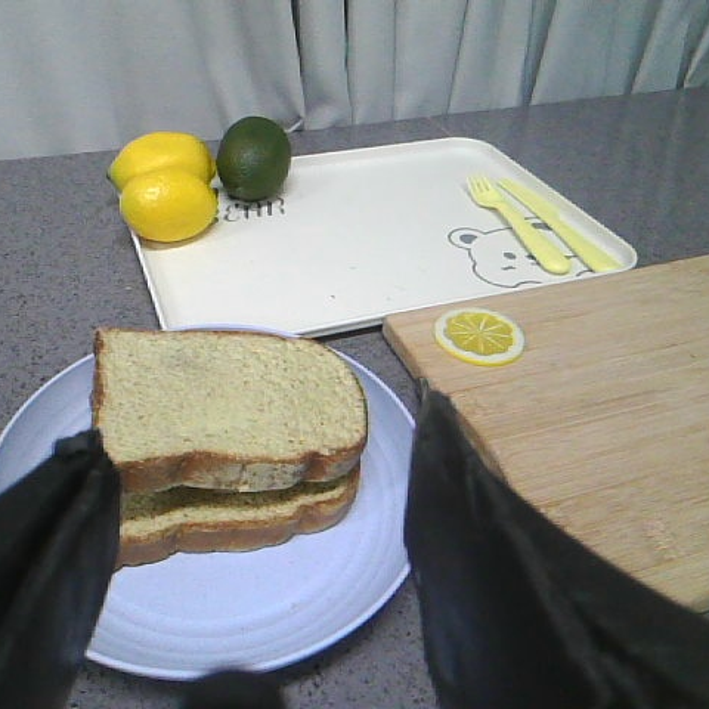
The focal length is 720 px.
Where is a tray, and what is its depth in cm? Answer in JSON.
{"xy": [372, 232], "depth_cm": 61.5}
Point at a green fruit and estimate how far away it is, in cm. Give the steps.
Location: (254, 155)
Opposite edges: (254, 117), (254, 200)
Apparent span = 200 - 117 = 83 px
Actual span ≈ 7.2 cm
Distance = focal length · actual span / apparent span = 720 · 7.2 / 83 = 62.5 cm
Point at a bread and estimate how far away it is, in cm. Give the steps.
Location: (219, 409)
Opposite edges: (93, 410), (367, 410)
Apparent span = 367 - 93 = 274 px
Actual span ≈ 13.8 cm
Distance = focal length · actual span / apparent span = 720 · 13.8 / 274 = 36.3 cm
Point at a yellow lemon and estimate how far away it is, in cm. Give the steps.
Location: (169, 206)
Opposite edges: (120, 205), (216, 205)
Apparent span = 216 - 120 = 96 px
Actual span ≈ 7.6 cm
Distance = focal length · actual span / apparent span = 720 · 7.6 / 96 = 57.0 cm
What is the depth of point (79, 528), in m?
0.096
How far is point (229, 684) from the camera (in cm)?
13.5
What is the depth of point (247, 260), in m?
0.577
